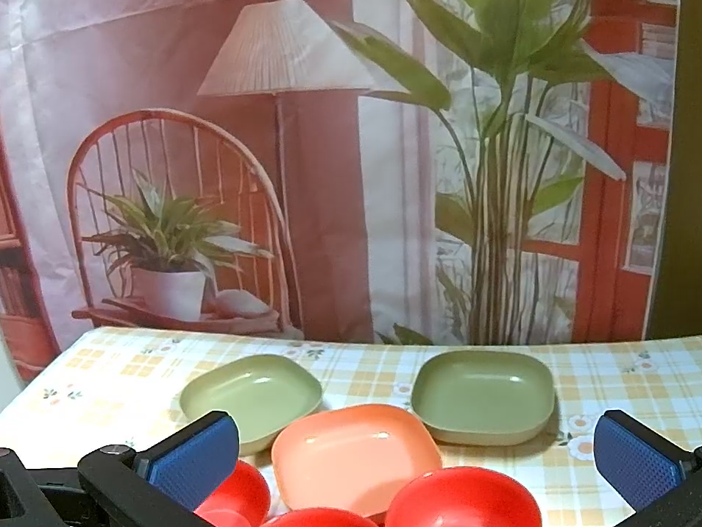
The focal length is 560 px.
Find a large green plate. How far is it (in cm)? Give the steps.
Pixel: (472, 397)
Edges: (411, 397), (555, 397)
Span in the image = 555 - 411 = 144 px
True span ≈ 15.1 cm
Depth = focal length · true span / span in the image = 560 · 15.1 / 144 = 58.7 cm
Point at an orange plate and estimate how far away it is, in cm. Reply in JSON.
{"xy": [353, 457], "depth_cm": 51.9}
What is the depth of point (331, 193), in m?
0.719
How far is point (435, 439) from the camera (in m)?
0.539
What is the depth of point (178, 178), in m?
0.738
